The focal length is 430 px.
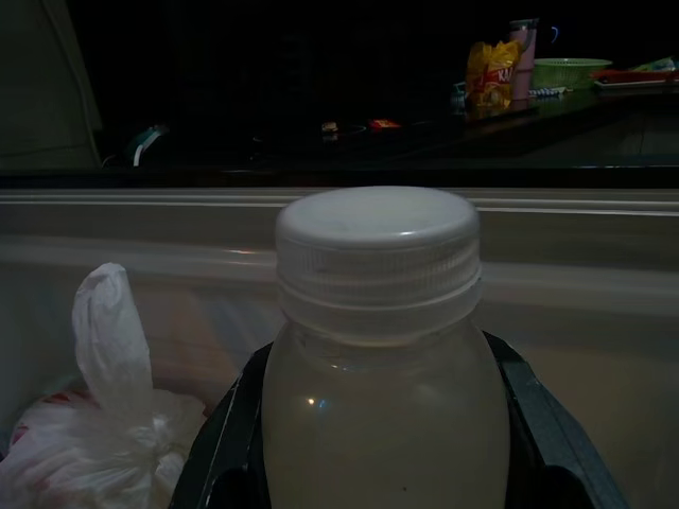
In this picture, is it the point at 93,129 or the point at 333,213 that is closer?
the point at 333,213

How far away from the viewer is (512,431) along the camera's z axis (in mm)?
74

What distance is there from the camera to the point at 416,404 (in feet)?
0.22

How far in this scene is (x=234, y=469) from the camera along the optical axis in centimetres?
6.5

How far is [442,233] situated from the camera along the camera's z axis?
63 mm

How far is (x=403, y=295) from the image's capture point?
0.205 feet

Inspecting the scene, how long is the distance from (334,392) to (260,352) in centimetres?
2.2

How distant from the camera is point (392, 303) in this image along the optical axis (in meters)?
0.06

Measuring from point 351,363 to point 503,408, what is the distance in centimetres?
3.1

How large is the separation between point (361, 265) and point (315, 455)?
0.03 m

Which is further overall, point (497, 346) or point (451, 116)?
point (451, 116)

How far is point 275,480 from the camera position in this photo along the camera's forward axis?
7.5 centimetres

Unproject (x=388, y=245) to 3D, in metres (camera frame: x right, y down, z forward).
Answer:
(0.007, -0.001, 0.061)

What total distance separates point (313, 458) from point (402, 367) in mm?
22

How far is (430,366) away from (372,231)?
0.078 feet

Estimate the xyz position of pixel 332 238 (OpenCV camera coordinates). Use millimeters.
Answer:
(-1, -2, 63)

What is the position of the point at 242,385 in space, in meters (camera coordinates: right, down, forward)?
(-0.018, 0.025, 0.078)

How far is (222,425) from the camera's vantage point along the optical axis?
0.233 ft

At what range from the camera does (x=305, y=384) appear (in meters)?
0.07

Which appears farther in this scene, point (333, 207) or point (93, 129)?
point (93, 129)

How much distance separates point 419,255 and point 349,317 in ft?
0.05
